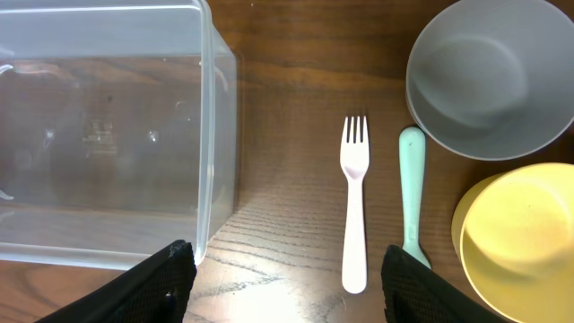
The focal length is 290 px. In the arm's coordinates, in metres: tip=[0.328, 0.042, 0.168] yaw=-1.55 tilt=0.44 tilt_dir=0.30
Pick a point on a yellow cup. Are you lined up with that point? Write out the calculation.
Yellow cup: at (513, 223)
Going straight down, the gripper lands at: (310, 196)
Gap right in the picture: about 0.176 m
Gap up in the picture: about -0.020 m
Picture right, in the arm's axes = (cos(yaw), sin(yaw)) = (cos(-1.55), sin(-1.55)) = (0.021, -1.000)
Picture up, in the arm's axes = (-sin(yaw), cos(yaw)) = (1.000, 0.021)
Move = gap right * picture right + gap up * picture up = 0.176 * (0.021, -1.000) + (-0.020) * (1.000, 0.021) = (-0.016, -0.176) m
New position = tip + move = (0.328, 0.042) + (-0.016, -0.176) = (0.312, -0.134) m
Length of the move = sqrt((-0.016)^2 + (-0.176)^2) = 0.177 m
Lined up (within 0.02 m)? 0.177 >= 0.02, so no
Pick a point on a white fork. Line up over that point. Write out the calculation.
White fork: at (353, 146)
Going straight down, the gripper lands at: (310, 196)
Gap right in the picture: about 0.039 m
Gap up in the picture: about 0.047 m
Picture right, in the arm's axes = (cos(yaw), sin(yaw)) = (cos(-1.55), sin(-1.55)) = (0.021, -1.000)
Picture up, in the arm's axes = (-sin(yaw), cos(yaw)) = (1.000, 0.021)
Move = gap right * picture right + gap up * picture up = 0.039 * (0.021, -1.000) + 0.047 * (1.000, 0.021) = (0.048, -0.038) m
New position = tip + move = (0.328, 0.042) + (0.048, -0.038) = (0.376, 0.004) m
Length of the move = sqrt(0.048^2 + (-0.038)^2) = 0.061 m
Lined up to begin with (within 0.02 m)? 0.061 >= 0.02, so no
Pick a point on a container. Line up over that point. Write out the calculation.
Container: at (118, 101)
Going straight down, the gripper lands at: (310, 196)
Gap right in the picture: about -0.196 m
Gap up in the picture: about 0.093 m
Picture right, in the arm's axes = (cos(yaw), sin(yaw)) = (cos(-1.55), sin(-1.55)) = (0.021, -1.000)
Picture up, in the arm's axes = (-sin(yaw), cos(yaw)) = (1.000, 0.021)
Move = gap right * picture right + gap up * picture up = -0.196 * (0.021, -1.000) + 0.093 * (1.000, 0.021) = (0.089, 0.198) m
New position = tip + move = (0.328, 0.042) + (0.089, 0.198) = (0.417, 0.240) m
Length of the move = sqrt(0.089^2 + 0.198^2) = 0.217 m
Lined up to begin with (within 0.02 m)? 0.217 >= 0.02, so no
